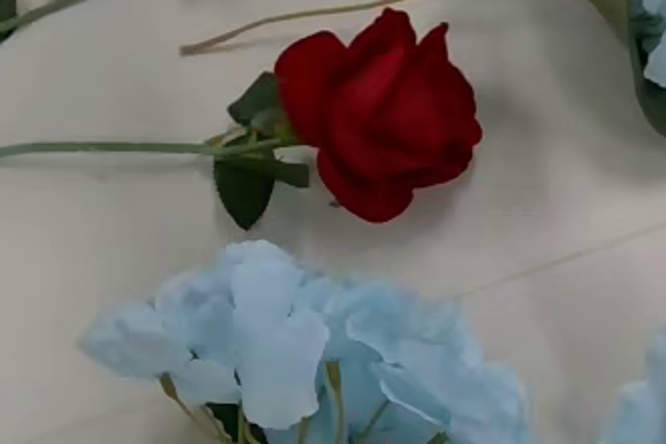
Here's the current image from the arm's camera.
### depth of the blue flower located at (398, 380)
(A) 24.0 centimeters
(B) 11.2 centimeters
(A)

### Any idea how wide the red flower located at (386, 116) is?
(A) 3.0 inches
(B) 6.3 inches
(A)

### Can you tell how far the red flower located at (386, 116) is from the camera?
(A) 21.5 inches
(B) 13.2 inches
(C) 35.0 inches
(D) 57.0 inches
(B)

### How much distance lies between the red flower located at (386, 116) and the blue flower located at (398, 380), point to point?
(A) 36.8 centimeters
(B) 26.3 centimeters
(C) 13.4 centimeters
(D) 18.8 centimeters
(C)

